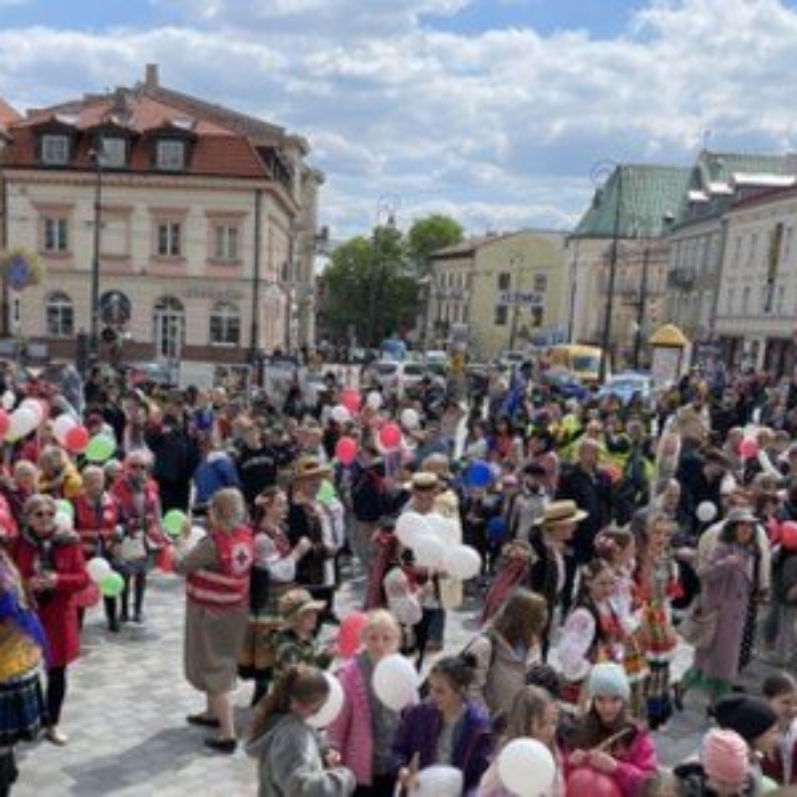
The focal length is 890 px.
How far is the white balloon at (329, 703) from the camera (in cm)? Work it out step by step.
Edge pixels: (335, 675), (316, 729)
Physical size: about 24.4 cm
Size in the image = sqrt((335 - 316)^2 + (729 - 675)^2) = 57 px
Distance from the camera = focal length * physical size / size in the image = 890 * 24.4 / 57 = 381.0 cm
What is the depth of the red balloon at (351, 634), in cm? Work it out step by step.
Edge pixels: (355, 611), (346, 659)
Physical size: about 24.6 cm
Size in the image = sqrt((355 - 346)^2 + (659 - 611)^2) = 49 px
Distance from the camera = focal length * physical size / size in the image = 890 * 24.6 / 49 = 446.8 cm
